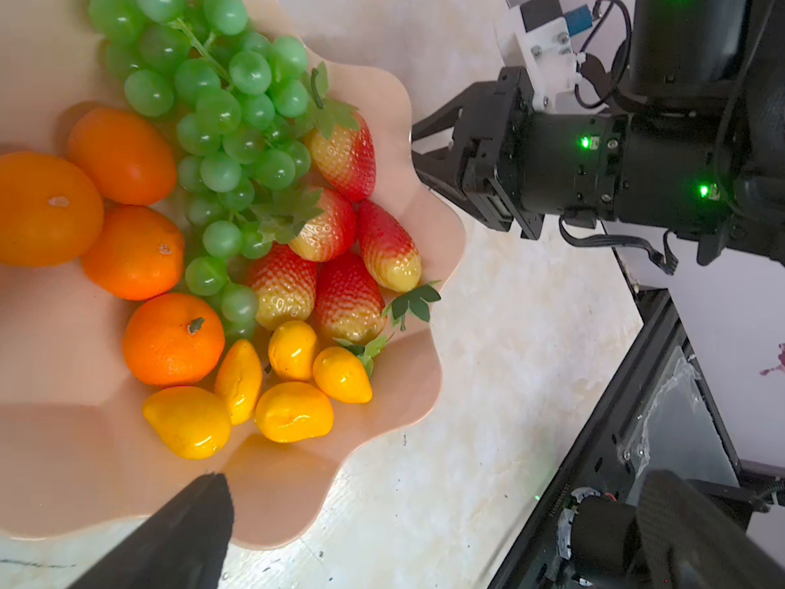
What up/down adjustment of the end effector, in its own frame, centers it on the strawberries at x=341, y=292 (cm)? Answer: down 4 centimetres
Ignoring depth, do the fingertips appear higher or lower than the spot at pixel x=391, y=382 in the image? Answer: lower
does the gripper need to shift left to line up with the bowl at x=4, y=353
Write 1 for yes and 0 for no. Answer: 1
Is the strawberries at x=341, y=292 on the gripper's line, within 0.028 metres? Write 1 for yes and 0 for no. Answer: 0
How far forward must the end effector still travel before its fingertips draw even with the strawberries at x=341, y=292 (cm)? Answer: around 15 centimetres
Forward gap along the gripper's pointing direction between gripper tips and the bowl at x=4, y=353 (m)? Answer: around 0.08 metres
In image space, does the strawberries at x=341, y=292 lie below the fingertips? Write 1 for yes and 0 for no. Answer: 0
